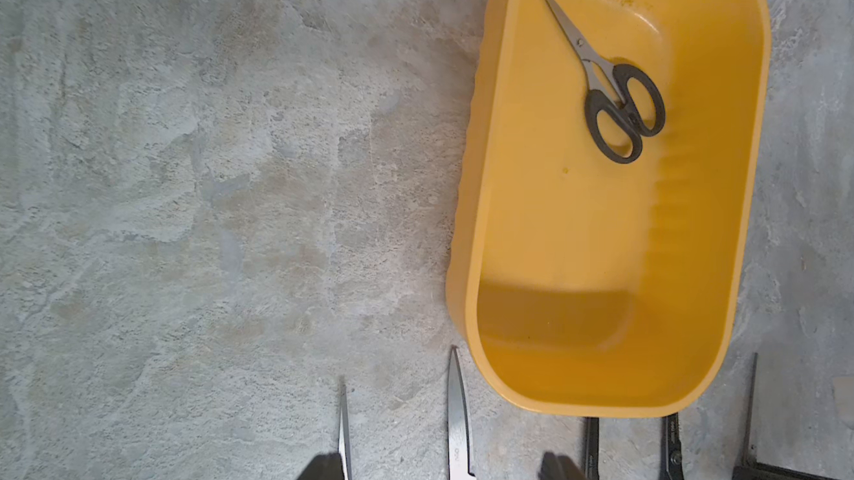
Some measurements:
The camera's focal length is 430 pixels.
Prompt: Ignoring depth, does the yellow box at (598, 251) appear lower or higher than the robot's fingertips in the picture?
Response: higher

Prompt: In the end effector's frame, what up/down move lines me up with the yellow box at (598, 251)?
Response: down 5.8 centimeters

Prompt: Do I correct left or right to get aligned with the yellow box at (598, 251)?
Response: right

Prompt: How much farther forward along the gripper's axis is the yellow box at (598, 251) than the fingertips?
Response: 18.2 centimeters

